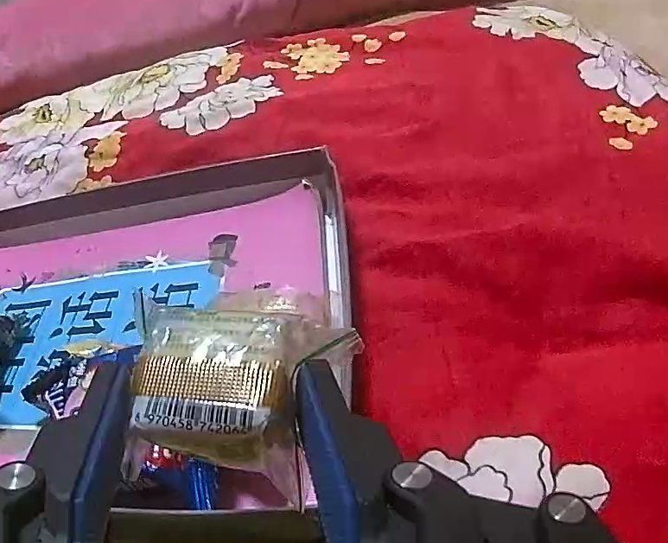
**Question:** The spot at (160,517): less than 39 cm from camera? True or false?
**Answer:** True

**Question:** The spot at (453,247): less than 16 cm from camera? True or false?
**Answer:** False

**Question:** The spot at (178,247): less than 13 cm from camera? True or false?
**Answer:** False

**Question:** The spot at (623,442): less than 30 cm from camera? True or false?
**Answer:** True

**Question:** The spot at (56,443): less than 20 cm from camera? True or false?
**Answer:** True

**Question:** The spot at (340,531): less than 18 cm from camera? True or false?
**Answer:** True

